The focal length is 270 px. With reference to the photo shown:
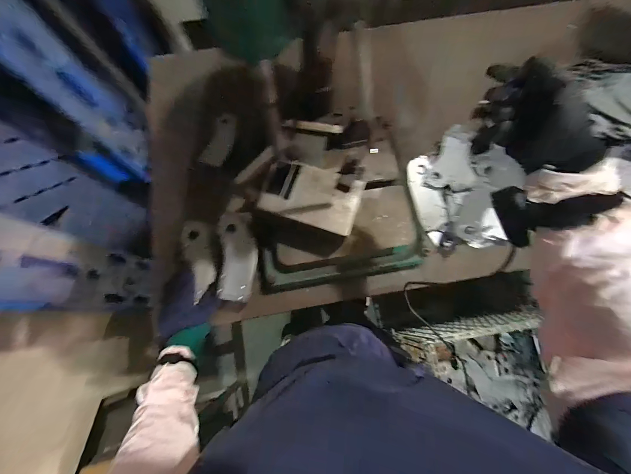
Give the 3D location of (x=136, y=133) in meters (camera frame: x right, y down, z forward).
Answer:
(-0.561, -0.324, 0.837)

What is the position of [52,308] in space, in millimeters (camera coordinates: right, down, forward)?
(-622, 168, 631)

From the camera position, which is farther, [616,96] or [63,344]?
[63,344]

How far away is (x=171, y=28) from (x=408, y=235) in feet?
3.730

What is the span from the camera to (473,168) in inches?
27.20

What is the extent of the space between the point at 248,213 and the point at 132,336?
0.708 m

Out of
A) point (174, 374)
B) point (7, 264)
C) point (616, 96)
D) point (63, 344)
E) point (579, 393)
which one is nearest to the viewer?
point (579, 393)

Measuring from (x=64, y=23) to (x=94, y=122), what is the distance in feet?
0.682

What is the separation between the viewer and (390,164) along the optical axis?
24.38 inches

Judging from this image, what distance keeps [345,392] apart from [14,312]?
0.749m

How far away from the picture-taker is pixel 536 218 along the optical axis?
30.3cm

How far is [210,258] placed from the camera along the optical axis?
0.574 m

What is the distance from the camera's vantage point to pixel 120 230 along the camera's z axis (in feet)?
2.950

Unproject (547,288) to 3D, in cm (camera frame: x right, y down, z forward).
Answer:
(26.3, 5.8, 30.3)

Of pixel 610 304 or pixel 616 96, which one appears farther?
pixel 616 96

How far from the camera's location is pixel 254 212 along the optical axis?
1.894 ft

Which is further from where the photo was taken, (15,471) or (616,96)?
(616,96)

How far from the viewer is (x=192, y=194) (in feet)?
2.163

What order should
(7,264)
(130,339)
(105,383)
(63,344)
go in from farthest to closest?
(130,339) > (105,383) > (63,344) > (7,264)

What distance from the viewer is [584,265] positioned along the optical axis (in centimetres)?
26.6

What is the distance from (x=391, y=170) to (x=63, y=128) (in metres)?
0.858

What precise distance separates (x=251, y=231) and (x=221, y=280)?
0.121m

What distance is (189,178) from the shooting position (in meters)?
0.660
